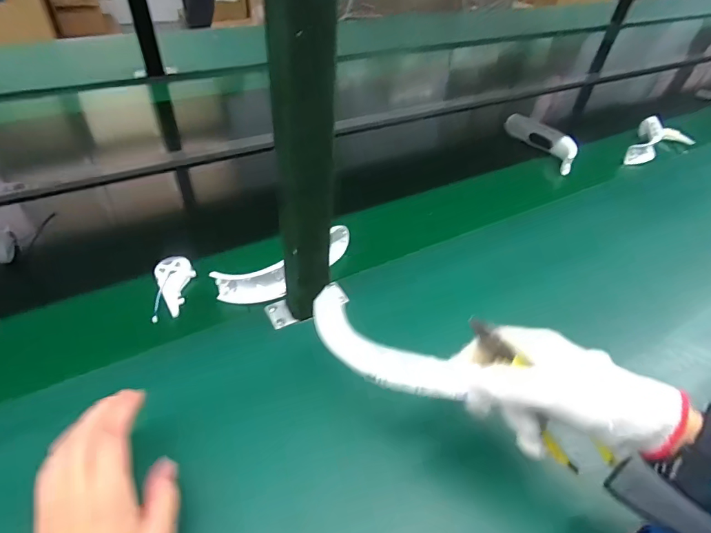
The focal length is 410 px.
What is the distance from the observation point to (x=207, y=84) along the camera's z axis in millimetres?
1268

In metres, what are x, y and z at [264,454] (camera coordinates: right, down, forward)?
(-0.087, 0.179, 0.391)

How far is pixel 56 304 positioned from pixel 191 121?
0.643m

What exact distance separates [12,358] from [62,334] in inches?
4.16

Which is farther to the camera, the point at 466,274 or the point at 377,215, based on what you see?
the point at 377,215

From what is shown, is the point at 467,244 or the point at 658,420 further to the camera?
the point at 467,244

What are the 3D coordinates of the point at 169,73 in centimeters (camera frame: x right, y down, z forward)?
(-51.1, -53.2, 112.9)

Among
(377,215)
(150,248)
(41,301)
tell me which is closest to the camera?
(377,215)

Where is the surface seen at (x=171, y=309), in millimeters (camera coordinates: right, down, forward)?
(-231, 54, 516)

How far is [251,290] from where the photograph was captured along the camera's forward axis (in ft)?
1.755

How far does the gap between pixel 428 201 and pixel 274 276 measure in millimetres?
395

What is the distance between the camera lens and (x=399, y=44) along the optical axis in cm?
219.9

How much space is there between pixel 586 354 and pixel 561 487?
0.159 metres

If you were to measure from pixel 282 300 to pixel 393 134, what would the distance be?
243.0 cm

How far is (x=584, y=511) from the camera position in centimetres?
39.8

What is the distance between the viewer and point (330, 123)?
1.158 ft

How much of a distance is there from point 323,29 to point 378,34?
85.57 inches

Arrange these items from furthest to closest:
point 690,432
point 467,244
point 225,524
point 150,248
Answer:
point 150,248 > point 467,244 > point 225,524 > point 690,432

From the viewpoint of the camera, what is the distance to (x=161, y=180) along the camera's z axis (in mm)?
1282

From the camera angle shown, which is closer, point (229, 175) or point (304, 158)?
point (304, 158)

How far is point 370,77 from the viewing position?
2420mm

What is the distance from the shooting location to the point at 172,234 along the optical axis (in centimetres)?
131.9

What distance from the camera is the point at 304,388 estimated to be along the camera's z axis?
433 millimetres
